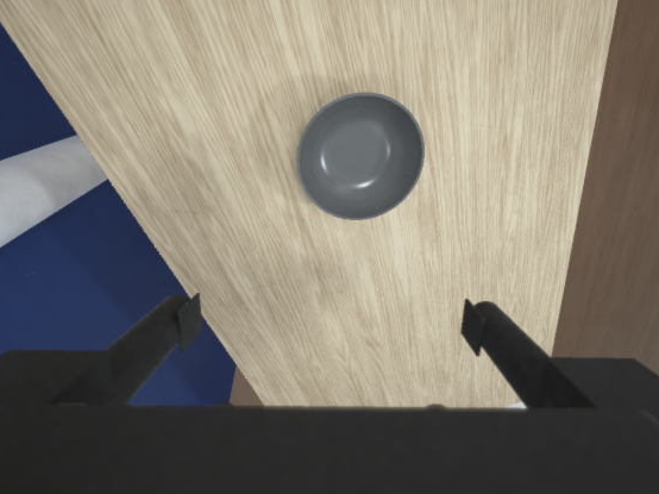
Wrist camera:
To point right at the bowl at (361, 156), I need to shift 2.9 centimeters right and 5.8 centimeters up.
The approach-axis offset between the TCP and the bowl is 24.7 centimeters.
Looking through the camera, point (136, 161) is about 31.1 centimeters away.
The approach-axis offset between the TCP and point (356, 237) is 28.1 centimeters.
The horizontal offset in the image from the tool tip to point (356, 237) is 2.6 centimeters right.
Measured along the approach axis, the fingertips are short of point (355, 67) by 22.5 centimeters.
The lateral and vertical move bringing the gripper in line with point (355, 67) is 2.0 centimeters right and 14.9 centimeters up.
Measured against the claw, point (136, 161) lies left.
